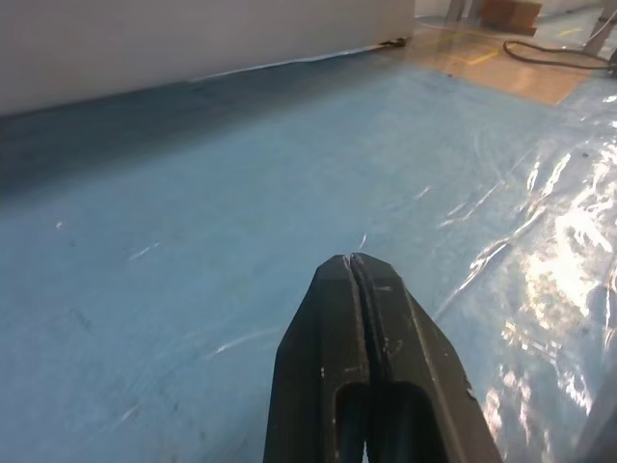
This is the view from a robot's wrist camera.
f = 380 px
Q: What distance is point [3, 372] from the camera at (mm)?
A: Approx. 167 mm
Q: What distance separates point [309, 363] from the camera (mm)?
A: Approx. 65 mm
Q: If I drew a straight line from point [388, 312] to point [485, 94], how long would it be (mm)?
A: Approx. 560 mm
